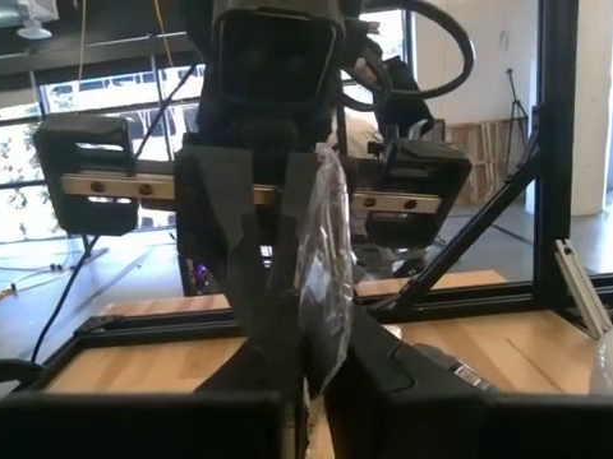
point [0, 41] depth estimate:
3.901 meters
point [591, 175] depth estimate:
3.770 meters
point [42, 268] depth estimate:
4.014 meters
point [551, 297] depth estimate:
0.624 meters
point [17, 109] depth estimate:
4.031 meters
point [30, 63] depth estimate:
3.950 meters
